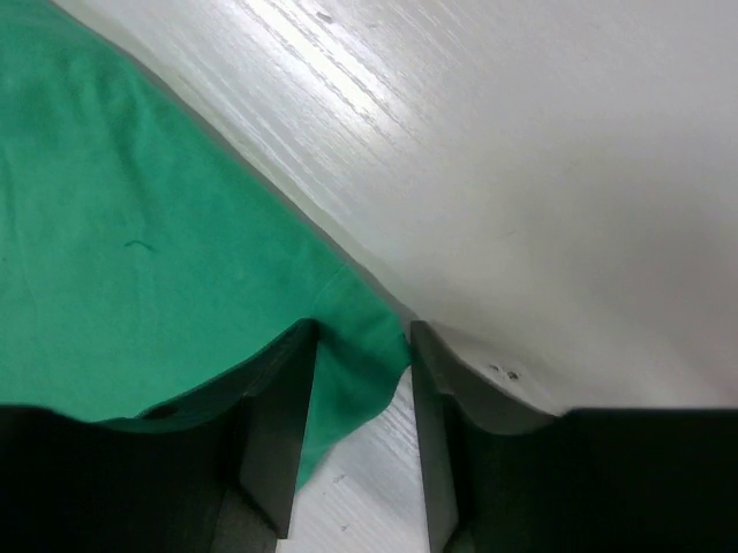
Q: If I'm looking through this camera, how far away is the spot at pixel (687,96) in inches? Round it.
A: 5
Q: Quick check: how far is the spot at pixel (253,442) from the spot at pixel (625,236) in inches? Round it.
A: 5
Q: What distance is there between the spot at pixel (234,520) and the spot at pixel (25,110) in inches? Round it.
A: 6
